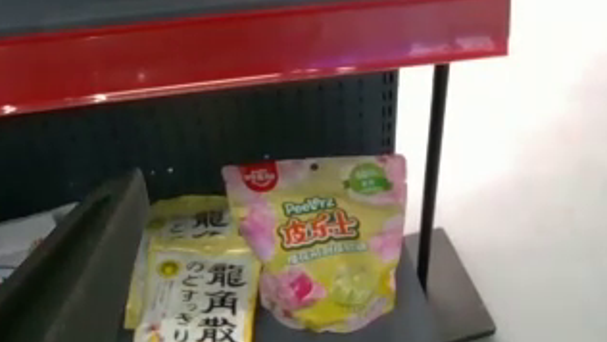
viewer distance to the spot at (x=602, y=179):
64.8 in
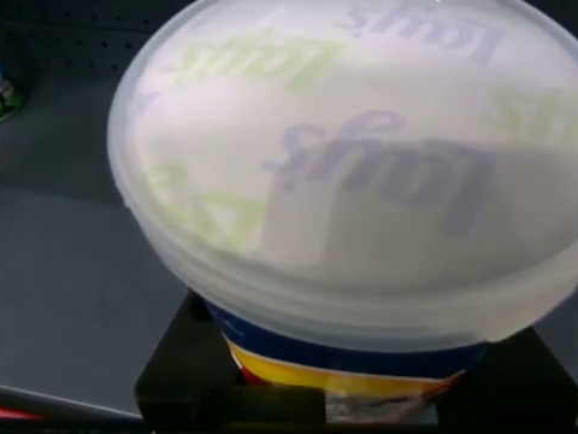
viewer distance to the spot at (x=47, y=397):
8.6 in
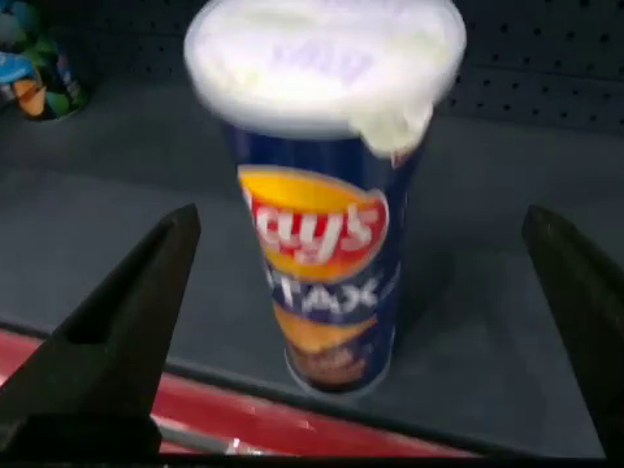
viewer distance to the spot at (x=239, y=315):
11.1 in
